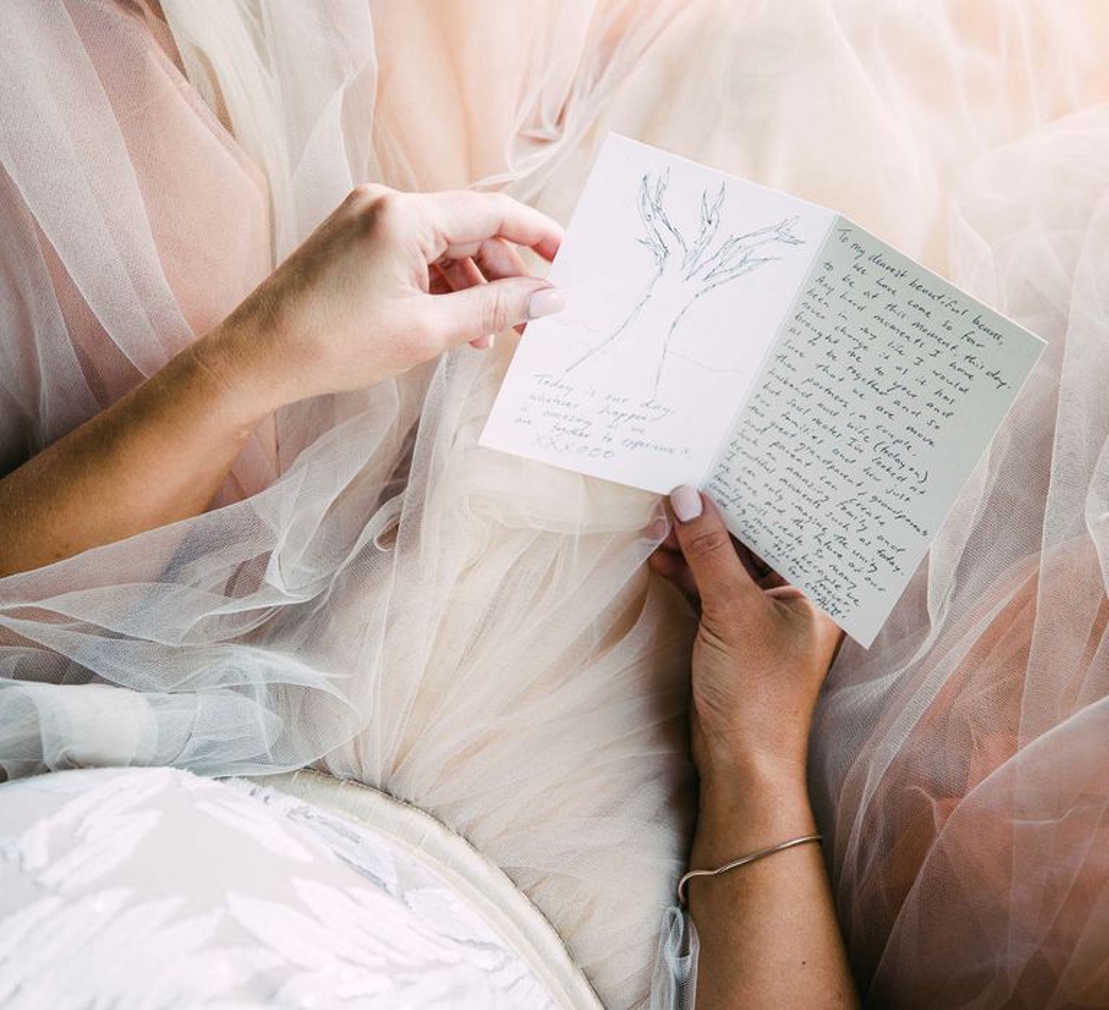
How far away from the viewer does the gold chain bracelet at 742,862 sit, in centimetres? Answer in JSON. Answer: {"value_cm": 56.3}
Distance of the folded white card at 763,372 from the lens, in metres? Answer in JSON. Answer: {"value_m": 0.571}
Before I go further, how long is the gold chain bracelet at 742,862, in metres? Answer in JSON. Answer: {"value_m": 0.065}
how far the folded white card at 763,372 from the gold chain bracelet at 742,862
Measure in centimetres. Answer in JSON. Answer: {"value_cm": 21.5}
